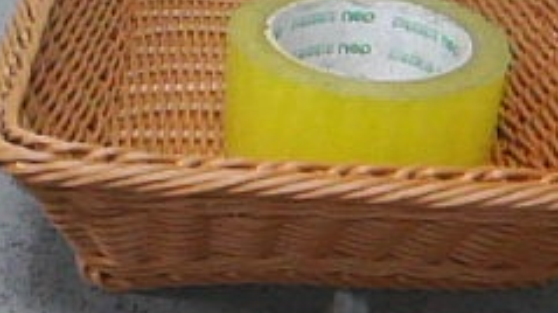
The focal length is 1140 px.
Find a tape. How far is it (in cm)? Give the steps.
Pixel: (297, 94)
Opposite edges: (228, 69), (505, 78)
Size in pixels = sqrt((505 - 228)**2 + (78 - 69)**2) = 277 px
Physical size ~ 10.4 cm
Distance = focal length * physical size / size in pixels = 1140 * 10.4 / 277 = 42.8 cm
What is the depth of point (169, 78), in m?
0.526
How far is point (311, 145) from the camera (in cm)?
40.9
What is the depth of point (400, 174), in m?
0.350
